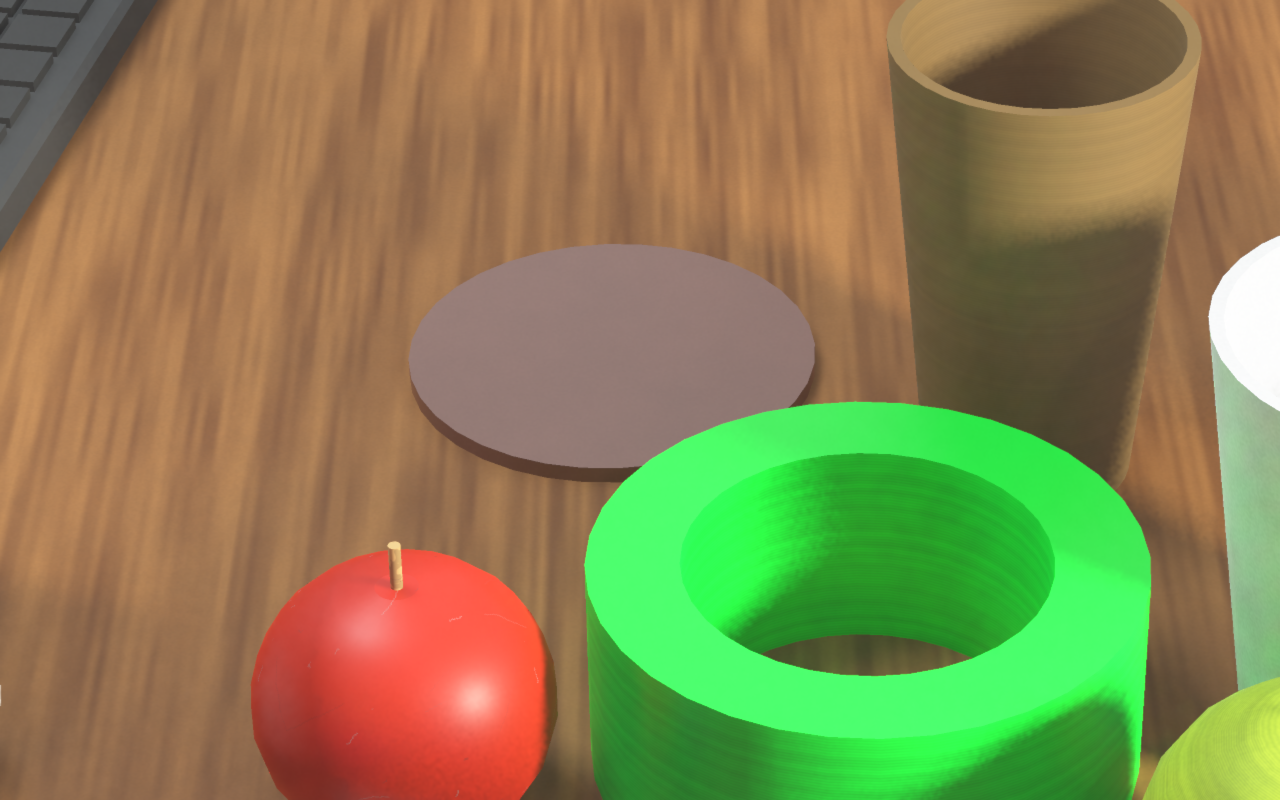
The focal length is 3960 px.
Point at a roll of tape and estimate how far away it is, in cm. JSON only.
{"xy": [866, 562], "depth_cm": 85.1}
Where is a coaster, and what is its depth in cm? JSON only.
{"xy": [605, 357], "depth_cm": 94.7}
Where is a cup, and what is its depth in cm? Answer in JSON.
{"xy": [1040, 205], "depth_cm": 84.1}
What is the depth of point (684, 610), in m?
0.791
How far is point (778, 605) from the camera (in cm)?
85.2
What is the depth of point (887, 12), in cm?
109.4
